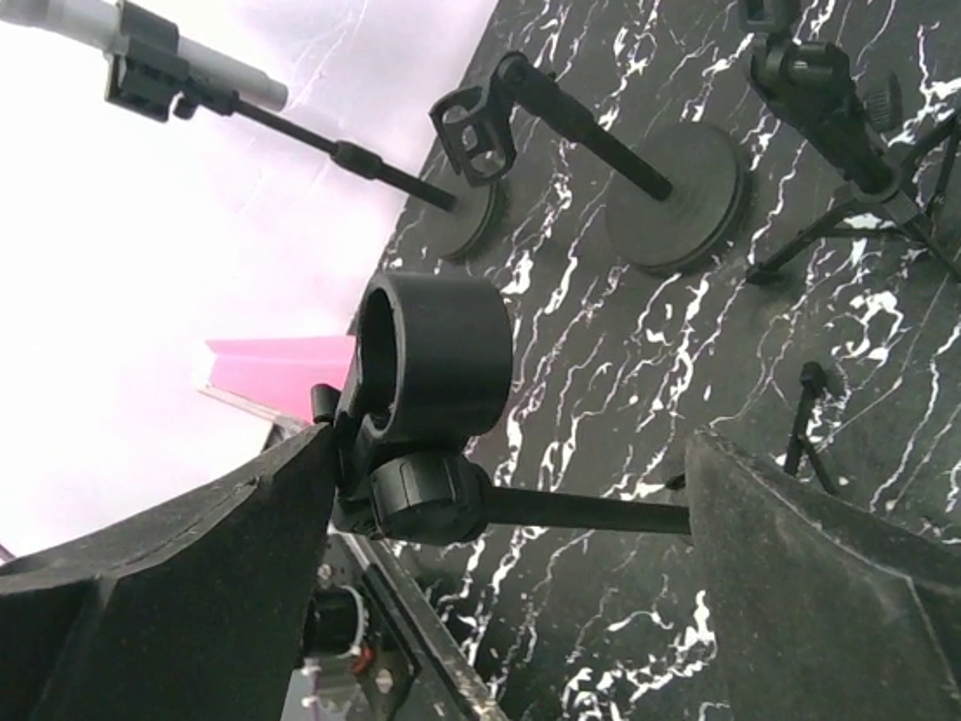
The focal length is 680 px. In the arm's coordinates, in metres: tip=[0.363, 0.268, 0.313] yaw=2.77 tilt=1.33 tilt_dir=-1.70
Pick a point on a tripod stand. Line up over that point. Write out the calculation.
Tripod stand: at (803, 80)
Going straight down, the gripper lands at: (510, 443)
Error right in the picture ≈ 0.044 m
Error up in the picture ≈ 0.135 m
Picture right, in the arm's axes = (cos(yaw), sin(yaw)) = (cos(2.77), sin(2.77)) = (-0.932, 0.363)
Picture up, in the arm's axes = (-sin(yaw), cos(yaw)) = (-0.363, -0.932)
Move = error right · picture right + error up · picture up = 0.044 · (-0.932, 0.363) + 0.135 · (-0.363, -0.932) = (-0.090, -0.110) m
Target = tip + move = (0.363, 0.268) + (-0.090, -0.110) = (0.273, 0.158) m
Length of the move = √((-0.090)² + (-0.110)²) = 0.142 m
Lined up to begin with (within 0.02 m)? 0.142 ≥ 0.02, so no
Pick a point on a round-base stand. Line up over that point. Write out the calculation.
Round-base stand: at (668, 237)
Going straight down, the gripper lands at: (510, 443)
Error right in the picture ≈ -0.116 m (measured parallel to the ground, though from here the point appears right of the landing spot)
Error up in the picture ≈ 0.213 m
Picture right, in the arm's axes = (cos(yaw), sin(yaw)) = (cos(2.77), sin(2.77)) = (-0.932, 0.363)
Picture up, in the arm's axes = (-sin(yaw), cos(yaw)) = (-0.363, -0.932)
Move = error right · picture right + error up · picture up = -0.116 · (-0.932, 0.363) + 0.213 · (-0.363, -0.932) = (0.031, -0.241) m
Target = tip + move = (0.363, 0.268) + (0.031, -0.241) = (0.394, 0.027) m
Length of the move = √(0.031² + (-0.241)²) = 0.243 m
Lined up to begin with (within 0.02 m)? 0.243 ≥ 0.02, so no
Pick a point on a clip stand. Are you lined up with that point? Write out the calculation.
Clip stand: at (676, 202)
Going straight down, the gripper lands at: (510, 443)
Error right in the picture ≈ -0.106 m (measured parallel to the ground, though from here the point appears right of the landing spot)
Error up in the picture ≈ 0.236 m
Picture right, in the arm's axes = (cos(yaw), sin(yaw)) = (cos(2.77), sin(2.77)) = (-0.932, 0.363)
Picture up, in the arm's axes = (-sin(yaw), cos(yaw)) = (-0.363, -0.932)
Move = error right · picture right + error up · picture up = -0.106 · (-0.932, 0.363) + 0.236 · (-0.363, -0.932) = (0.013, -0.258) m
Target = tip + move = (0.363, 0.268) + (0.013, -0.258) = (0.376, 0.010) m
Length of the move = √(0.013² + (-0.258)²) = 0.258 m
Lined up (within 0.02 m)? 0.258 ≥ 0.02, so no
